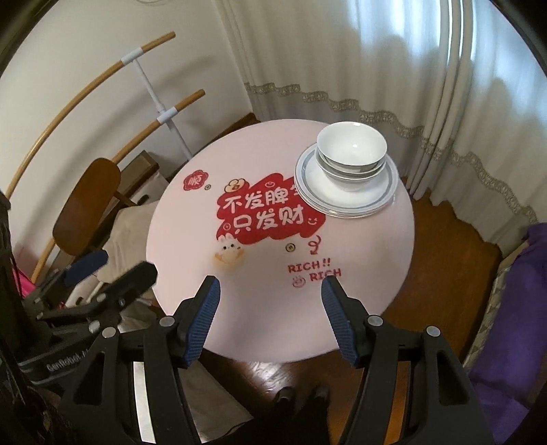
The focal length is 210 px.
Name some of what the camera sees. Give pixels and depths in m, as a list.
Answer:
- nested white bowls [352, 150]: 0.315 m

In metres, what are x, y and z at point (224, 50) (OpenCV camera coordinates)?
(-0.359, -1.395, 1.244)

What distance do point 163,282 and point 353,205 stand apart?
40.0cm

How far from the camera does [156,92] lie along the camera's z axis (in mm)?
1140

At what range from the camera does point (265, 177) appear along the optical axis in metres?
0.462

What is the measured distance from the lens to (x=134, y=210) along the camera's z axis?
863 millimetres

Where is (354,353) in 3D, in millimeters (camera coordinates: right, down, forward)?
(33, 50, 67)

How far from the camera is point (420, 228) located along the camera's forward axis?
0.949m

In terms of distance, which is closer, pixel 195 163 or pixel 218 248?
pixel 218 248

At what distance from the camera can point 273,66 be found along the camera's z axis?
1.104 metres

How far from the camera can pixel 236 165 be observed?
0.506 meters

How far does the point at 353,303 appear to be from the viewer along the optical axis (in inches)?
3.53

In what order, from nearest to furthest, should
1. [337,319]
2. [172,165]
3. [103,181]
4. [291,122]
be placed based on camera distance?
1. [337,319]
2. [291,122]
3. [103,181]
4. [172,165]

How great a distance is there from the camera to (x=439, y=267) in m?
0.822

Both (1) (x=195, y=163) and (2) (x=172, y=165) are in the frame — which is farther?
(2) (x=172, y=165)

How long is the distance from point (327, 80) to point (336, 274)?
1124mm

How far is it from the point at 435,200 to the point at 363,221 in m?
1.003

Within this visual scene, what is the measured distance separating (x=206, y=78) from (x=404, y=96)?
1.416 metres
